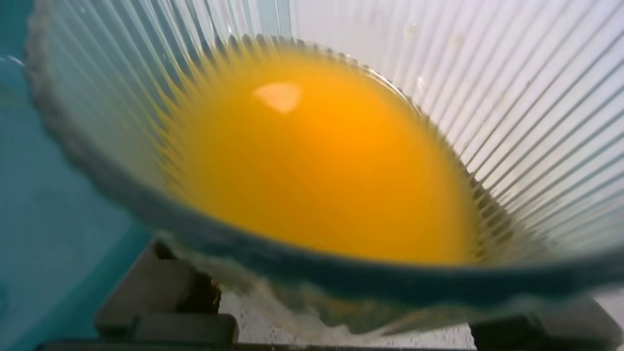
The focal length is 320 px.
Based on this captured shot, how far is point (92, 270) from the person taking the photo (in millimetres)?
165

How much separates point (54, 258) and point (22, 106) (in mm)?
91

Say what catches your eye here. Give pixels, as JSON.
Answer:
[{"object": "opaque orange-yellow liquid", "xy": [312, 167]}]

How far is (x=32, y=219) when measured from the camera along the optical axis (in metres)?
0.163

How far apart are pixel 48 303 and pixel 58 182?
6.5cm

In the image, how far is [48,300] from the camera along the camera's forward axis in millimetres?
150

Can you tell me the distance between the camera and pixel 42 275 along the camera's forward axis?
0.505 feet

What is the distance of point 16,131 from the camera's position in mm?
175

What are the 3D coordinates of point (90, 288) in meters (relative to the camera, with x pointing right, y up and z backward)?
(-0.110, -0.055, -0.157)

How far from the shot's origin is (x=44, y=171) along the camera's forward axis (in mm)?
175

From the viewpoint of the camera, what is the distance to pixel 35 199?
167 mm

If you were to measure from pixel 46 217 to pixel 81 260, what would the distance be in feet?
0.097

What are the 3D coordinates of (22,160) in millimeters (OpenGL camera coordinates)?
(-157, 10, -172)

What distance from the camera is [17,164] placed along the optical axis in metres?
0.170
